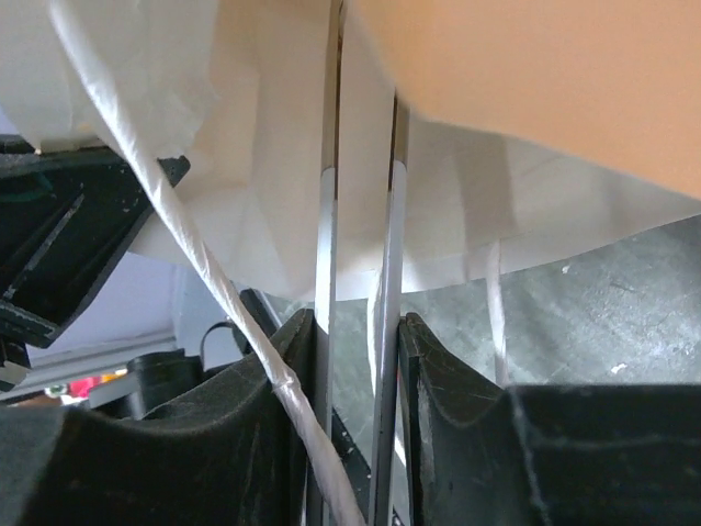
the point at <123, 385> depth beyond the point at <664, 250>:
183 millimeters
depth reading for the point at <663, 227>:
175 millimeters
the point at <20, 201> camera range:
164 millimeters
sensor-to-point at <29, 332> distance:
167 millimeters
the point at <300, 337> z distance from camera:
116 millimeters
